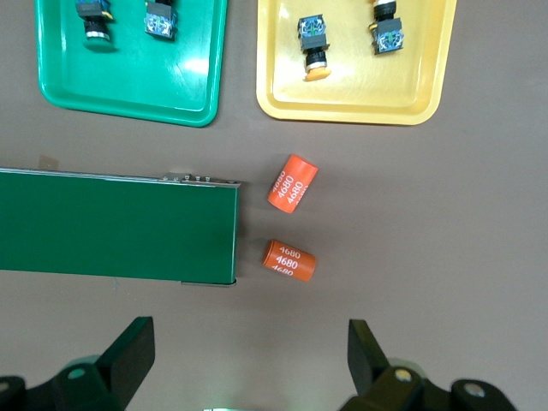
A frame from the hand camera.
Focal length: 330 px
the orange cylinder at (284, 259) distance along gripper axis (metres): 0.361
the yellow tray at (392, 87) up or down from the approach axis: up
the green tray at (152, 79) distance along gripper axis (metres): 0.351
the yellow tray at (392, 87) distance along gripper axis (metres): 0.353
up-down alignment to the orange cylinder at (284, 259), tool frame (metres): 0.065 down
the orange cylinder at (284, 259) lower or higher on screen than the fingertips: higher
